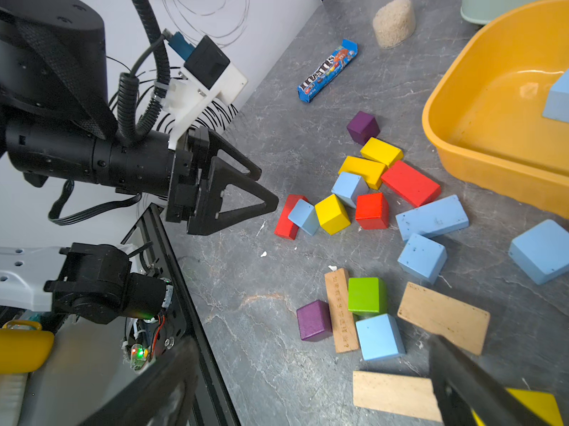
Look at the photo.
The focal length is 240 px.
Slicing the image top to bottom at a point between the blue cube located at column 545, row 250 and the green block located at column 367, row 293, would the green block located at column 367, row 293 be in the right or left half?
left
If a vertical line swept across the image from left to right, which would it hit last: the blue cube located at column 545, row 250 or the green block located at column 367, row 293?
the blue cube
